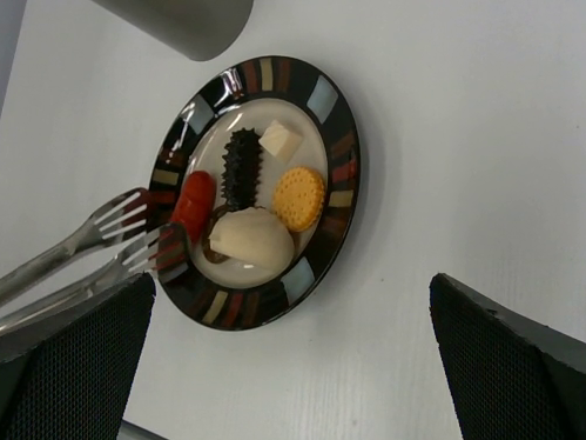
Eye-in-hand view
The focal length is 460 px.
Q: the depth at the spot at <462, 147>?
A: Around 29.4 centimetres
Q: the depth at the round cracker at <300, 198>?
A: Around 33.5 centimetres
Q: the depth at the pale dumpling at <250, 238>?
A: Around 30.7 centimetres
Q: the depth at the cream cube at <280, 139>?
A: Around 35.9 centimetres
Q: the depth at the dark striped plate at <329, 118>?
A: Around 33.7 centimetres
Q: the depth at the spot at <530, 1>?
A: Around 28.5 centimetres
